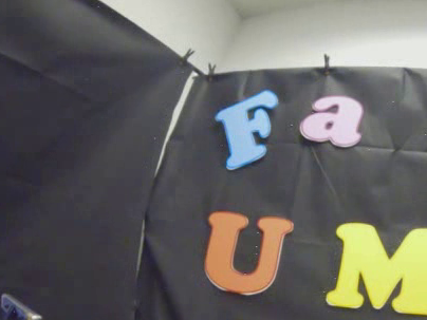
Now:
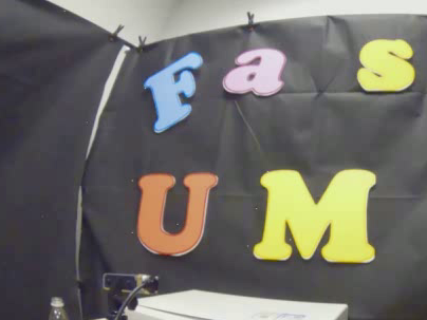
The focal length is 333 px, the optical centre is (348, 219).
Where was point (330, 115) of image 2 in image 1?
[405, 173]
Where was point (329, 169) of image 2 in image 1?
[403, 226]
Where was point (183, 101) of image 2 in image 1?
[257, 141]
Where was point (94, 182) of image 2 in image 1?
[159, 212]
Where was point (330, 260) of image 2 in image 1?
[399, 311]
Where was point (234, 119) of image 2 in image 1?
[310, 167]
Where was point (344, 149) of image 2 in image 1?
[417, 207]
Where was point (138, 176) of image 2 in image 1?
[208, 212]
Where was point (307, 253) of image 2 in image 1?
[378, 304]
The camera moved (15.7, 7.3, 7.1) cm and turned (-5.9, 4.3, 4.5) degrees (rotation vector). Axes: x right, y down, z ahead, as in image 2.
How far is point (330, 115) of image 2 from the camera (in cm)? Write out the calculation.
In image 1: (405, 173)
Lens distortion: too large to triangulate
Depth by eye ≈ 103.8 cm
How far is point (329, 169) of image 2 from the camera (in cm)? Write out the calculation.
In image 1: (403, 226)
Lens distortion: too large to triangulate
Depth by eye ≈ 101.1 cm
